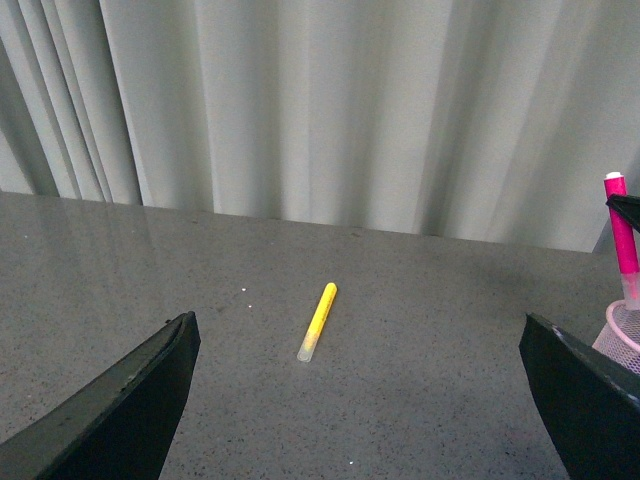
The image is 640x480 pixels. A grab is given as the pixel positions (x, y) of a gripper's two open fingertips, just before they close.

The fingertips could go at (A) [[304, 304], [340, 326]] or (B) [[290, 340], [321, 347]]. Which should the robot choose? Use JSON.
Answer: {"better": "A", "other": "slips"}

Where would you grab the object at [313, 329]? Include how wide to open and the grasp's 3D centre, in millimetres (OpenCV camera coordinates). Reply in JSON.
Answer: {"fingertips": [[308, 313], [335, 319]], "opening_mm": 36, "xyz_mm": [3, 87, 498]}

